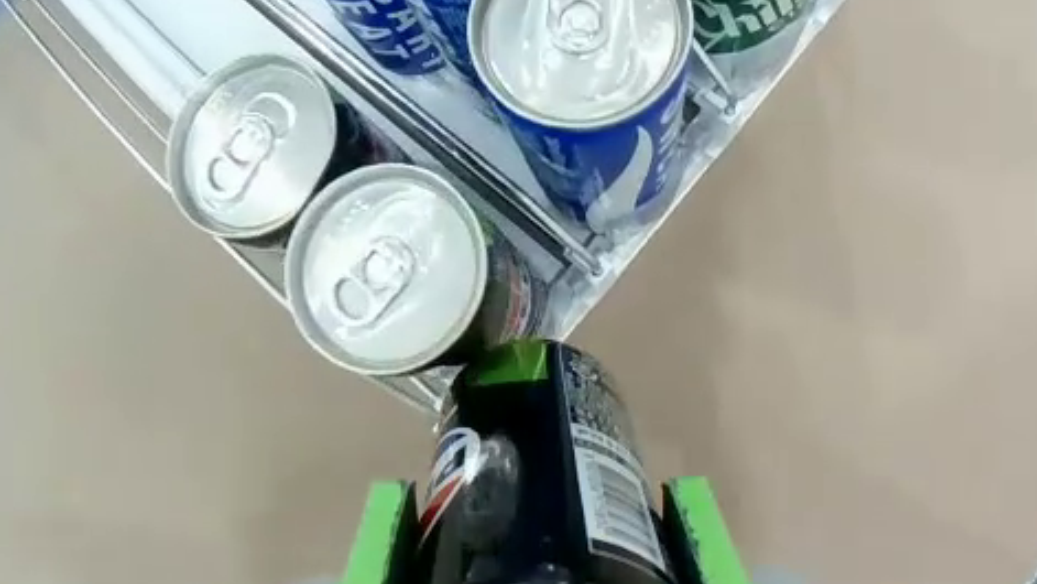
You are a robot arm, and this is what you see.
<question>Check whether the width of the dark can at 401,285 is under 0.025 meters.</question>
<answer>no</answer>
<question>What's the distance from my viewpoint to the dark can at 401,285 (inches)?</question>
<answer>The dark can at 401,285 sits about 7.5 inches away.</answer>
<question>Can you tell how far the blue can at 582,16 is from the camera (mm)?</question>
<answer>Somewhere near 175 millimeters.</answer>
